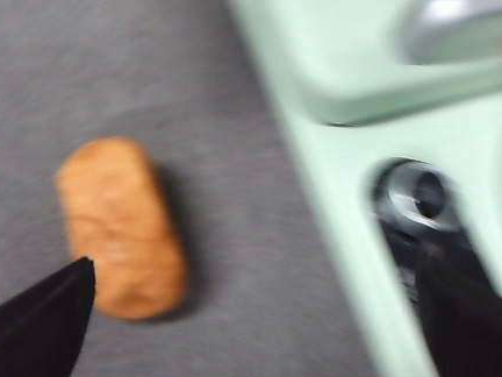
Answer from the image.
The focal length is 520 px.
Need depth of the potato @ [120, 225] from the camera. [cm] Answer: Maybe 26.2cm.
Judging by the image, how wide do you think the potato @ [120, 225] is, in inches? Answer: Something like 2.0in.
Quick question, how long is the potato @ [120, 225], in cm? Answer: around 9.7cm
